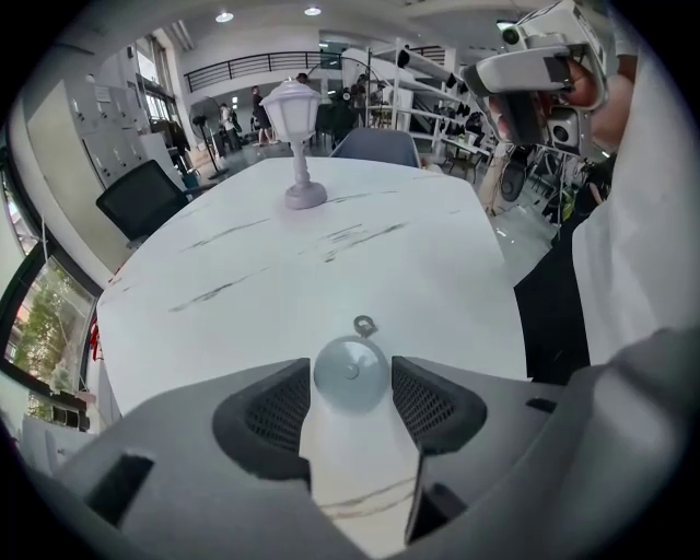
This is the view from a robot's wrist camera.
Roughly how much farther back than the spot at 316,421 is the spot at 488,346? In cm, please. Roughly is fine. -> 3
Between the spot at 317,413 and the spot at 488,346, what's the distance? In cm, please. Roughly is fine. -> 15
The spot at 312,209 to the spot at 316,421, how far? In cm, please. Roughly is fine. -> 27
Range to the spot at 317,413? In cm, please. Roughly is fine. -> 9
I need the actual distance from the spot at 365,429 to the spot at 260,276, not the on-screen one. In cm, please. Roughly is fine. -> 17
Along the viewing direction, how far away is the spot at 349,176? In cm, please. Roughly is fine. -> 35
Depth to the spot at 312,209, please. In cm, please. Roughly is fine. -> 25
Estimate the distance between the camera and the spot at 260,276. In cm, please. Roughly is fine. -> 17
